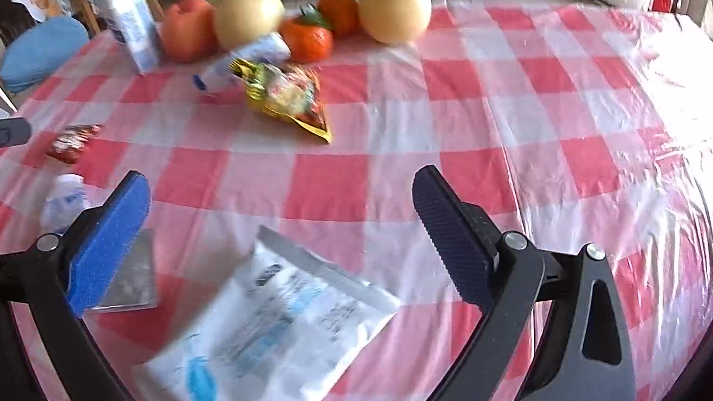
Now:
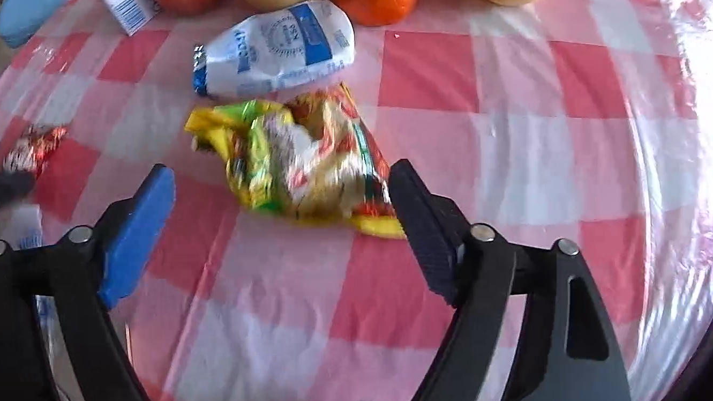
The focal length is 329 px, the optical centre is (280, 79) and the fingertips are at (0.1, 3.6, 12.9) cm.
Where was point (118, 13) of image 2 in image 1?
[137, 58]
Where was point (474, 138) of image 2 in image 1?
[364, 114]
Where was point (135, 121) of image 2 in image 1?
[154, 124]
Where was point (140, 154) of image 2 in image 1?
[160, 141]
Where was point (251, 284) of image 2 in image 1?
[236, 196]
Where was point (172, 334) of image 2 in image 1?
[184, 237]
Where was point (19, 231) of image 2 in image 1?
[67, 189]
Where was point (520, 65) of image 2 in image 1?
[398, 76]
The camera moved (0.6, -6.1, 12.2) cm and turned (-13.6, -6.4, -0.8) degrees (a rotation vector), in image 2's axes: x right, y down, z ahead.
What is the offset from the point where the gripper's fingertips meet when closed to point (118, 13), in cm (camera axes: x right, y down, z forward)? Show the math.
Match in image 1: (137, 58)
Lens distortion: significant, but it mostly cancels in the depth
With the camera's turn undone = (137, 58) rotated by (13.6, 6.4, 0.8) degrees = (175, -22)
Shift in x = 175 − 118 = 57 px
Pixels from centre = 175 − 280 = -105 px
Depth = (focal length × move right − pixels from centre × move ahead) / shift = (329 × 0.6 − (-105) × 12.2) / 57 = (197.4 − (-1281)) / 57 = 1478.4 / 57 = 25.9 cm
Right of the camera ≈ -14.2 cm
Down from the camera ≈ -5.8 cm
Offset = (right, down, depth) − fingertips = (-14.2, -5.8, 25.9) − (0.1, 3.6, 12.9) = (-14.3, -9.4, 13.0) cm
Between the fingers? no
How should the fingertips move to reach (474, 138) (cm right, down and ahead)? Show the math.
Match in image 1: (364, 114)
Lens distortion: too large to triangulate
Depth ≈ 13.7 cm
Right of the camera ≈ 9.4 cm
Down from the camera ≈ 2.9 cm
Offset = (right, down, depth) − fingertips = (9.4, 2.9, 13.7) − (0.1, 3.6, 12.9) = (9.3, -0.7, 0.8) cm
Between the fingers? no
